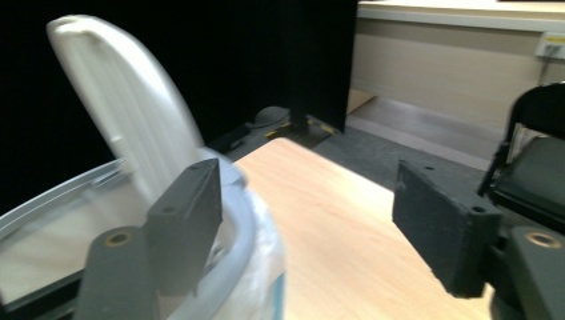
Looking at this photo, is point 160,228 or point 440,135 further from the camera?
point 440,135

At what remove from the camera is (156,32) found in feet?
3.938

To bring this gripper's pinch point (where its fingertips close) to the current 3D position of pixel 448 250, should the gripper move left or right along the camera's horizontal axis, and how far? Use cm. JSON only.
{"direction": "right", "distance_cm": 3.3}

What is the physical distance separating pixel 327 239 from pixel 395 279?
4.50 inches

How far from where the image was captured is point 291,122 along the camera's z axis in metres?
1.843

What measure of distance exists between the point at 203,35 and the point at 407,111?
1.426 meters

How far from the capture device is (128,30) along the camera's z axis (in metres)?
1.127

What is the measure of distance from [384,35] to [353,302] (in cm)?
146.8

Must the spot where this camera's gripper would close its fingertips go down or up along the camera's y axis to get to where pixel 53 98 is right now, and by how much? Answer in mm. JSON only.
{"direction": "up", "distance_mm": 239}

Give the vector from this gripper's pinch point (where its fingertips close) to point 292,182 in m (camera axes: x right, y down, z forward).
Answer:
(0.013, 0.039, 0.478)

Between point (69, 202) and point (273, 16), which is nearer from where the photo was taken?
point (69, 202)

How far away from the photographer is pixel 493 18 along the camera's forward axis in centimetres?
114.0

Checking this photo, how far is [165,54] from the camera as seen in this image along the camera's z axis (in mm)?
1267

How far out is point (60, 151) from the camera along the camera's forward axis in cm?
117.5

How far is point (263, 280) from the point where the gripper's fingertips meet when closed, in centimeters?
9.3

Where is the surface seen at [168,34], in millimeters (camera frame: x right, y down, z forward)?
(-487, -539, 1237)

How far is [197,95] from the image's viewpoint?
1459 millimetres

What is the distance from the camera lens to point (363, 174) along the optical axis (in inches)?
60.52

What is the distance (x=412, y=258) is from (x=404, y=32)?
1.334 m

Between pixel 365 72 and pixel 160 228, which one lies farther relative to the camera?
pixel 365 72

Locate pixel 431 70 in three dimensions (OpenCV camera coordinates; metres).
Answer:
(0.739, -0.444, 1.428)

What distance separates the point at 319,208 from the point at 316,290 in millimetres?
153

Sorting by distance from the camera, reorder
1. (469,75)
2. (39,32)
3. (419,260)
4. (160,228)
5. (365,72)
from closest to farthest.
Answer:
(160,228) < (419,260) < (39,32) < (469,75) < (365,72)

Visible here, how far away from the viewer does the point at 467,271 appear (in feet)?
0.227

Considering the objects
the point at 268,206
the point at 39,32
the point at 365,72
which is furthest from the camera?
the point at 365,72

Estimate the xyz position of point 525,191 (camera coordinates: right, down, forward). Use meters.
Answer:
(0.672, 0.087, 0.793)

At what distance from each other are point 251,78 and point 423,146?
3.523 feet
